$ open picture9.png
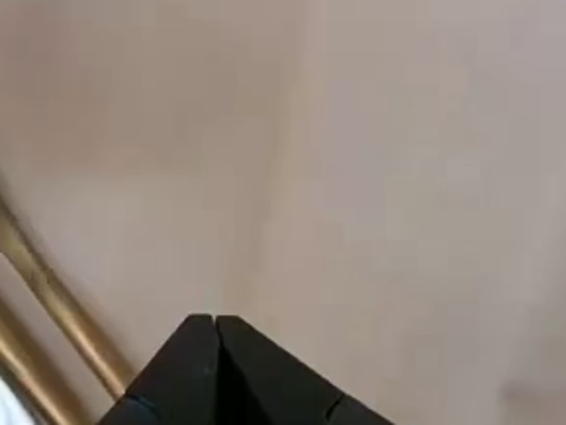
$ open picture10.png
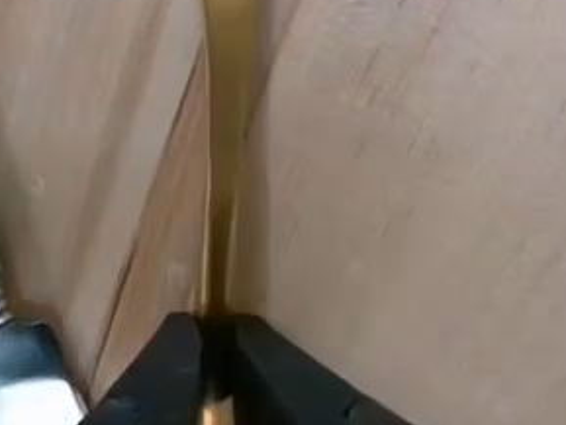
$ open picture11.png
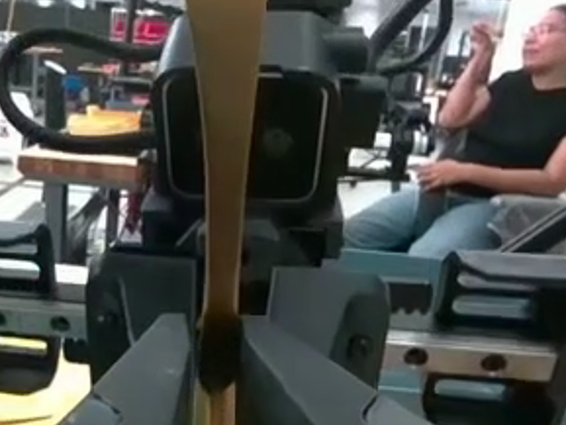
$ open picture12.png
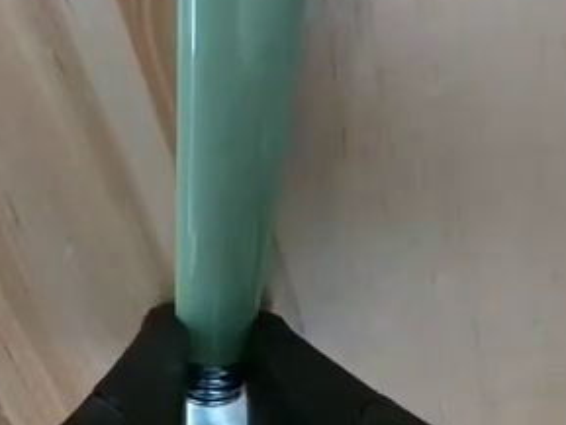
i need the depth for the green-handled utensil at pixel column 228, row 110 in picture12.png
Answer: about 7.9cm
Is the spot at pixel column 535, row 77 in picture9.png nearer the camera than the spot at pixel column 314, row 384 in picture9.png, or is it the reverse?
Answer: the spot at pixel column 314, row 384 in picture9.png
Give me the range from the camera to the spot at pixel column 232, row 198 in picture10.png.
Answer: about 10.0cm
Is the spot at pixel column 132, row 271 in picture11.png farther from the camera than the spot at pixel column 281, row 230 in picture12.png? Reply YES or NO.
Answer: YES
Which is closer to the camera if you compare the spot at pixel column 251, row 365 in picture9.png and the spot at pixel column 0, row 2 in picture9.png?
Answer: the spot at pixel column 251, row 365 in picture9.png
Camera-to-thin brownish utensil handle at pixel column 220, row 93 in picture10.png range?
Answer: about 9.6cm
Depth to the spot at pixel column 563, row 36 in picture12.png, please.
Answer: about 9.2cm
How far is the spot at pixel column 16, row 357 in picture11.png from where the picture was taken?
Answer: about 19.4cm
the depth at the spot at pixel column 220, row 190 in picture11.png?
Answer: about 9.7cm
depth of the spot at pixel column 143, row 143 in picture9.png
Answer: about 14.3cm
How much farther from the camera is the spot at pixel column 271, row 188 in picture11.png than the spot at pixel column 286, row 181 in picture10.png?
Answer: 8.8cm
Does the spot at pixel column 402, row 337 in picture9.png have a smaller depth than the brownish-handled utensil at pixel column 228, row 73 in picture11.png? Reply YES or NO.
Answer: NO
